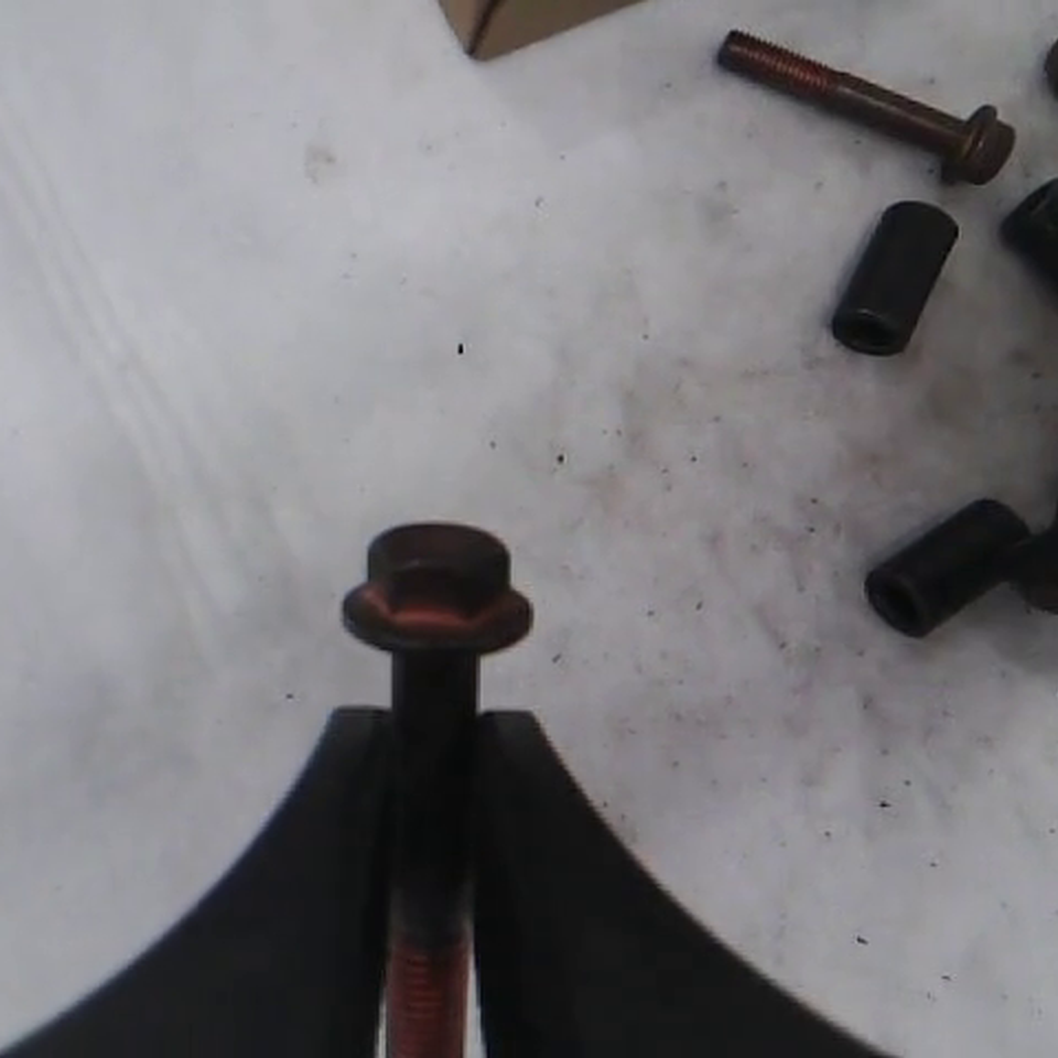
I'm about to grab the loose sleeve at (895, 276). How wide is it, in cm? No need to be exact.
2
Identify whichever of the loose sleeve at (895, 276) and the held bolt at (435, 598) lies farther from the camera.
loose sleeve
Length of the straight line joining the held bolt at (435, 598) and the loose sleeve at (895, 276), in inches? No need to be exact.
8
